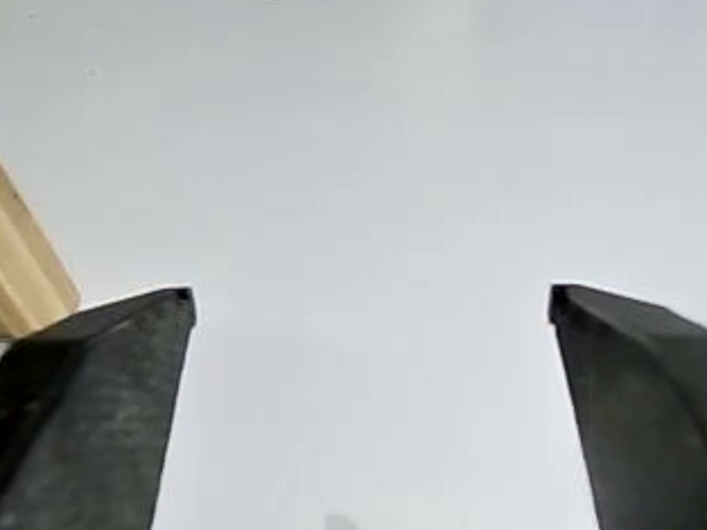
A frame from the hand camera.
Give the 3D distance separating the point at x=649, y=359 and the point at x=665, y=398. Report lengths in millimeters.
5 mm
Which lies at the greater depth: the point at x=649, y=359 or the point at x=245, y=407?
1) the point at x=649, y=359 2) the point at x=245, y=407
2
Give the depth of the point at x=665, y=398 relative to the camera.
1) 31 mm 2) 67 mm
2
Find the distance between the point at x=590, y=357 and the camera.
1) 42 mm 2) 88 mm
2
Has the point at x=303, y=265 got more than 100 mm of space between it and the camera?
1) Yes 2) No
1
